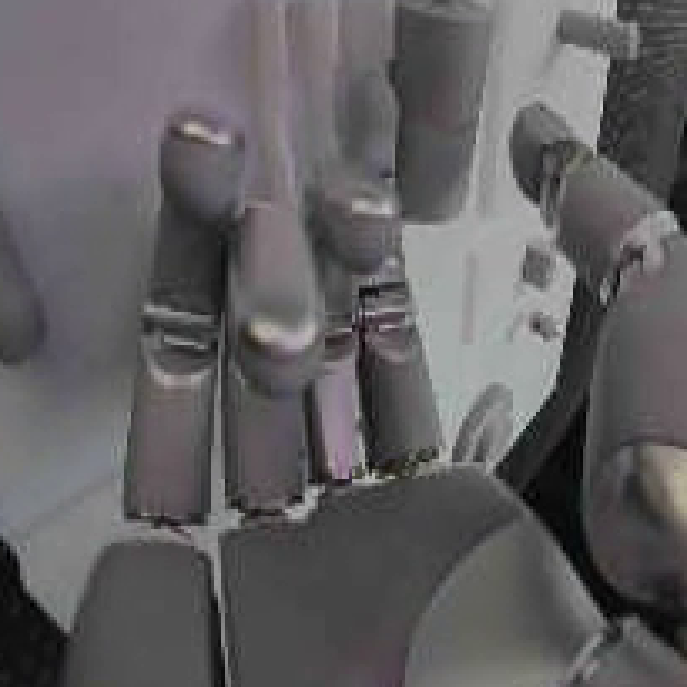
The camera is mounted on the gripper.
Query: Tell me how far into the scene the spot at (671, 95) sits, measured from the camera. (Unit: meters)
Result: 0.409
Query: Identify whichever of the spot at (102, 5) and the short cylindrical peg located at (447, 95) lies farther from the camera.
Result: short cylindrical peg located at (447, 95)
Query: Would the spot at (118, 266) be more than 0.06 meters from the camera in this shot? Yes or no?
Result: Yes
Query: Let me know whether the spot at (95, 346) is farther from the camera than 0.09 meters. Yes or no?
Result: Yes
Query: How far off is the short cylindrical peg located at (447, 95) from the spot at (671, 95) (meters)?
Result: 0.496
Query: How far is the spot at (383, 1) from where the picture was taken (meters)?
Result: 0.130
